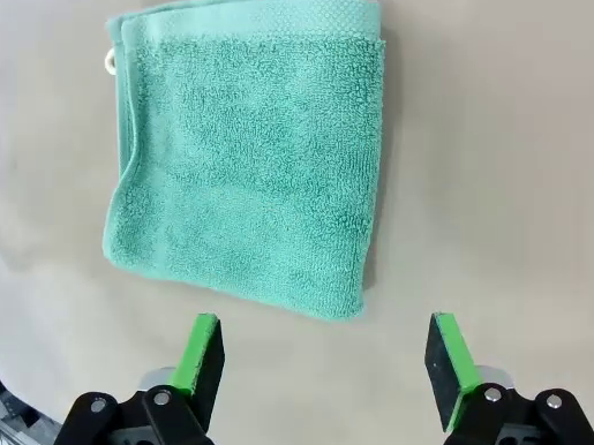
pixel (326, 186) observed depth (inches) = 8
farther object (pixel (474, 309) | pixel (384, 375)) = pixel (384, 375)
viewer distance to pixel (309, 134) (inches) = 8
